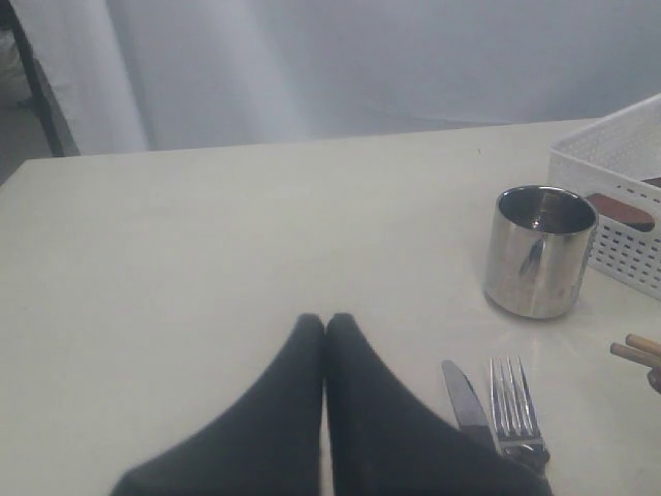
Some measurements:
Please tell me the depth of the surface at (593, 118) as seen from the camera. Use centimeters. 77.4 centimeters
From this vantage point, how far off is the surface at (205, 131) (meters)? 0.807 meters
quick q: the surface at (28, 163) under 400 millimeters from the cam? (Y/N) N
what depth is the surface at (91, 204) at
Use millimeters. 572 millimeters
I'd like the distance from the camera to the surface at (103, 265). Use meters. 0.474 meters
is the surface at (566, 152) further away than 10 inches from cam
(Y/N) Y
